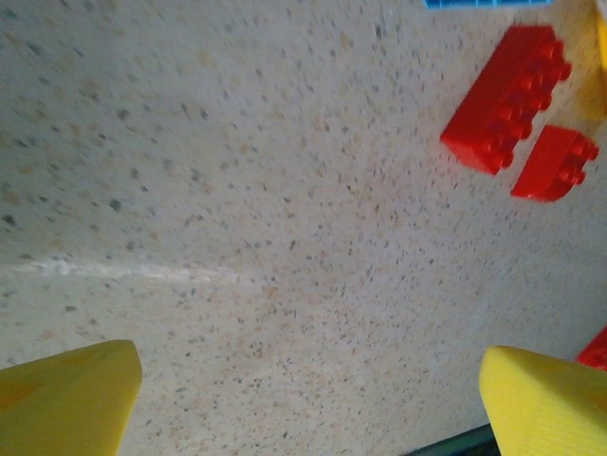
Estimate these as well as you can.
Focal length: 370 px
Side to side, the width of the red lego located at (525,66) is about 1.3 inches.
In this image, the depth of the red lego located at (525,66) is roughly 6.5 inches.
